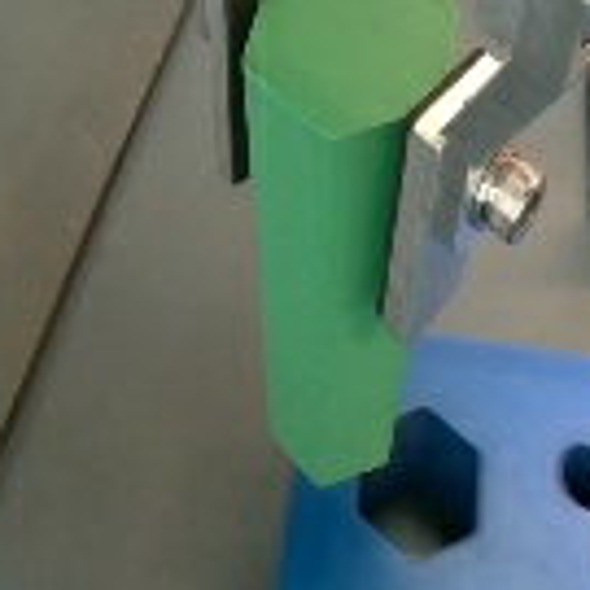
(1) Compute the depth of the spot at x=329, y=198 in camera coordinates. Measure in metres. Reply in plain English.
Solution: From where the picture was taken, the spot at x=329, y=198 is about 0.125 metres away.
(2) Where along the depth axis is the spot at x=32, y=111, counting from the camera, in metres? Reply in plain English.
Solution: In camera coordinates, the spot at x=32, y=111 has a depth of 0.341 metres.
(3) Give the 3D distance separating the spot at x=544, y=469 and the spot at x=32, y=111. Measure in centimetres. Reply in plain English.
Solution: The actual distance between the spot at x=544, y=469 and the spot at x=32, y=111 is close to 26.6 centimetres.
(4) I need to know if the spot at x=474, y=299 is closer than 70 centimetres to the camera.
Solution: yes
